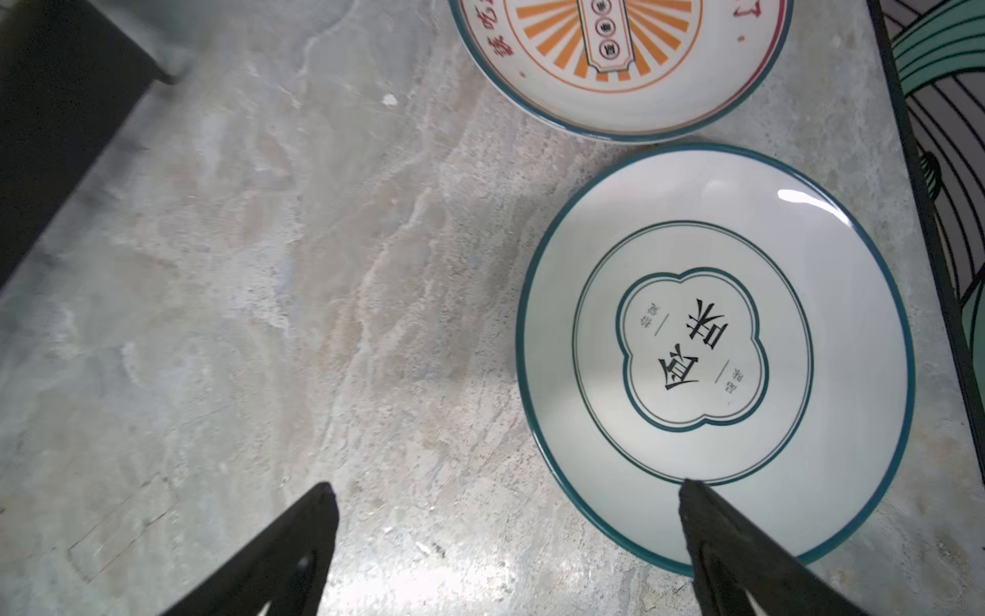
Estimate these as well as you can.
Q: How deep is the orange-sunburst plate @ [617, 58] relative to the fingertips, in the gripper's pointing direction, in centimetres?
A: 18.6 centimetres in the pointing direction.
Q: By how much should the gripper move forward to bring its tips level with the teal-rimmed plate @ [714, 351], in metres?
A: 0.095 metres ahead.
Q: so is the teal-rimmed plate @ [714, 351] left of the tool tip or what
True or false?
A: False
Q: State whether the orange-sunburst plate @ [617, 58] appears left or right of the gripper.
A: Right for the orange-sunburst plate @ [617, 58].
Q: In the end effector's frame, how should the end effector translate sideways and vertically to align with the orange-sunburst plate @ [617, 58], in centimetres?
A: Go 7.0 centimetres to the right and 11.7 centimetres up.
